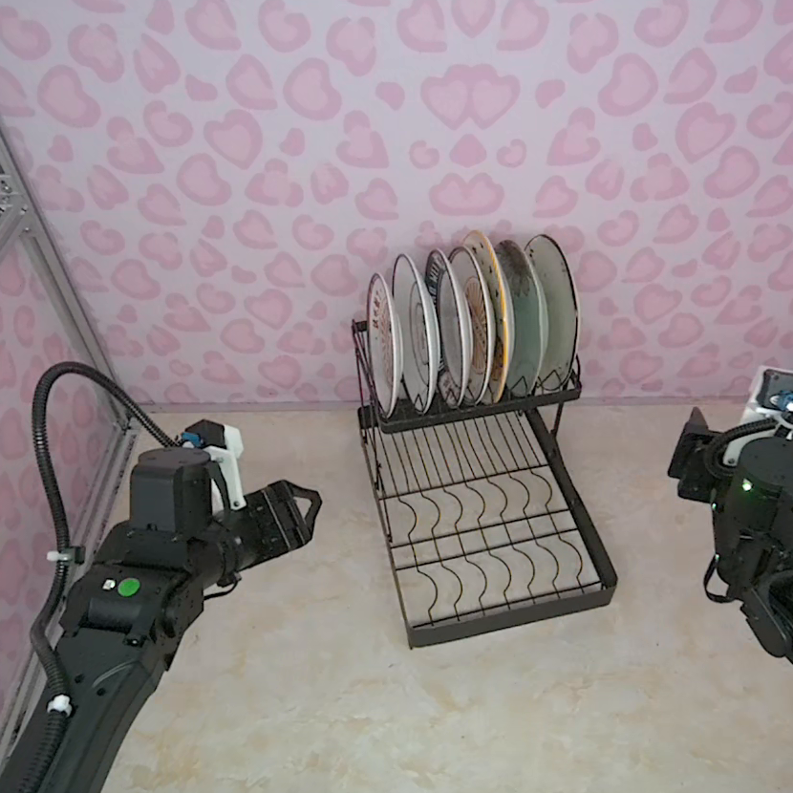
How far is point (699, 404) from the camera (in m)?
1.243
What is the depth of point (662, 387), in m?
1.248
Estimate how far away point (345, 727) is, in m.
0.884
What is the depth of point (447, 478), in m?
1.102
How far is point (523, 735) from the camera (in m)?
0.875
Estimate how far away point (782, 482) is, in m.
0.522
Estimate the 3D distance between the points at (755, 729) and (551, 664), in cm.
25.3
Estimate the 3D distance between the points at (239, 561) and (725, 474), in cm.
44.4
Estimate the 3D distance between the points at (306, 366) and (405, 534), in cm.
36.0
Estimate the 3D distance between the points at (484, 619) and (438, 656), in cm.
7.8
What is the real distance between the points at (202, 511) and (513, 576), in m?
0.521
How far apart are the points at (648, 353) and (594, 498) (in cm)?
27.9
